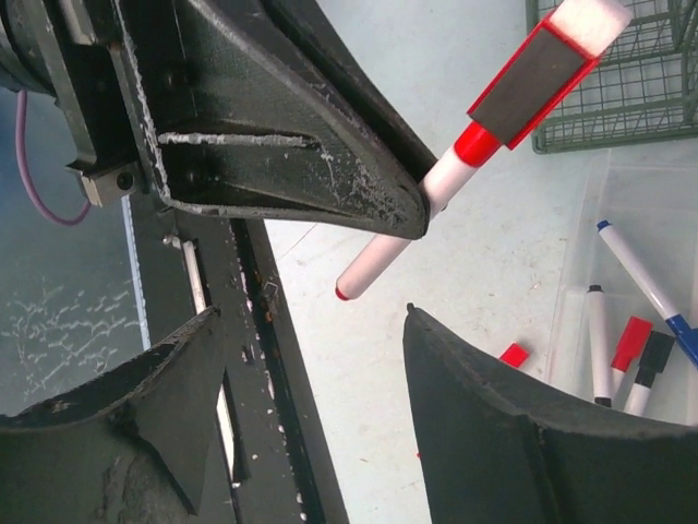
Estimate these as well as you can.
To help someone find the blue marker near <695, 344>, should I tell them to look left of the red marker near <557, 55> in the image?
A: no
B: yes
Answer:
A
Suppose a bug flipped the camera feed horizontally. Would the red marker near <557, 55> then show up to the right or left of the blue marker near <695, 344>?
A: right
B: left
Answer:
A
Pulled directly away from the camera, would the blue marker near <695, 344> lead the way ahead of the red marker near <557, 55>?
A: no
B: yes
Answer:
B
